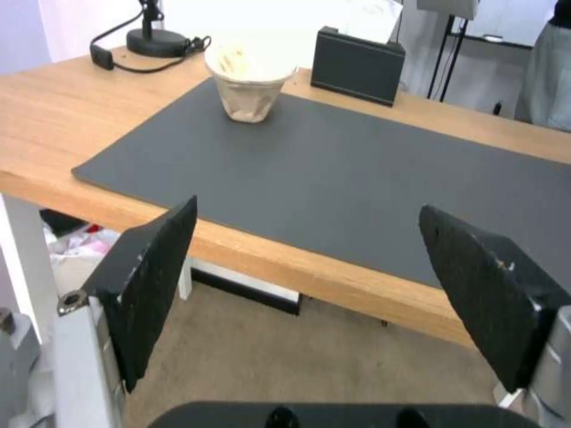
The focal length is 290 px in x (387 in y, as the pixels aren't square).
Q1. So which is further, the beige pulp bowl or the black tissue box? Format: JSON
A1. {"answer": "black tissue box"}

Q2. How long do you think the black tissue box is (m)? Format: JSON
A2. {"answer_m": 0.192}

